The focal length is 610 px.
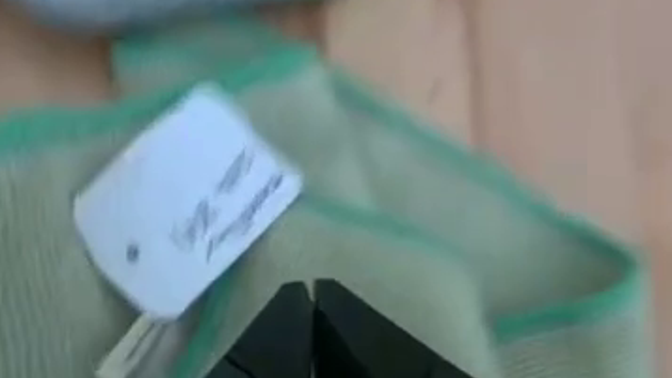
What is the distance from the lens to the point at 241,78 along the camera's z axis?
0.160m

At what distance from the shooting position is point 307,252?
143 millimetres

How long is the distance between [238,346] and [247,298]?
0.204ft

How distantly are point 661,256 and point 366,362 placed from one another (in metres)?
0.148

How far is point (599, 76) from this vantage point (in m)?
0.201

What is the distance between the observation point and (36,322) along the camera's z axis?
0.403ft

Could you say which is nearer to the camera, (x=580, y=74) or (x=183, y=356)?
(x=183, y=356)

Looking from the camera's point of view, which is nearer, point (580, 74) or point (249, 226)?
point (249, 226)

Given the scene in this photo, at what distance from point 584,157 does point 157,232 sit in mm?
129

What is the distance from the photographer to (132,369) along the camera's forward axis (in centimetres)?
12.8

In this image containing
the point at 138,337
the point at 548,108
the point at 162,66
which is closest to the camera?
the point at 138,337

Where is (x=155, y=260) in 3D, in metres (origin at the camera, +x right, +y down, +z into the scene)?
(-0.041, 0.016, 0.134)

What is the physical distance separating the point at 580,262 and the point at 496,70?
0.061 m

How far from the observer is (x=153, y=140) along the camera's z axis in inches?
5.51

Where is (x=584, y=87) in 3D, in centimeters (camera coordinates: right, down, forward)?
(7.4, -3.1, 19.9)

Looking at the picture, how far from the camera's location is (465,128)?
0.186 m

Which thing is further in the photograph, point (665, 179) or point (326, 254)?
point (665, 179)

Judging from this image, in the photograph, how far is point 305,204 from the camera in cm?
14.8

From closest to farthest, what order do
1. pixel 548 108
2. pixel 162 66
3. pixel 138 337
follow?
1. pixel 138 337
2. pixel 162 66
3. pixel 548 108

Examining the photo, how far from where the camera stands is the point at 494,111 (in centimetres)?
19.0

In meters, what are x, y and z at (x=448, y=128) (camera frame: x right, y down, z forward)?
(0.032, -0.018, 0.185)

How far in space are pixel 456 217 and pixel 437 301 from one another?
39 millimetres

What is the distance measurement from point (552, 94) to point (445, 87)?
0.034 metres
